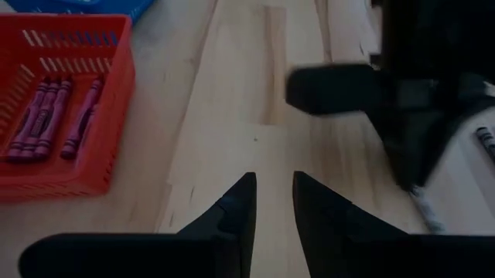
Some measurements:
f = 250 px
(1) I need to line up with the orange basket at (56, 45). How far sideways?
Solution: Left: 7.1 inches.
(2) Ignoring left-right and up-down, how far ahead of the fingers along the tool axis is the orange basket?
Solution: 5.4 inches.
(3) is the magenta crayon at (16, 146) more right than the gripper fingers
(Y/N)
Solution: N.
(4) Moving forward 5.2 inches along where it's aimed, does the hand stay short of the magenta crayon at (16, 146)? (Y/N)
Solution: N.
(5) In this camera frame, is the orange basket above or below where the gripper is pointing, i.e. should it move up or down?
Solution: Up.
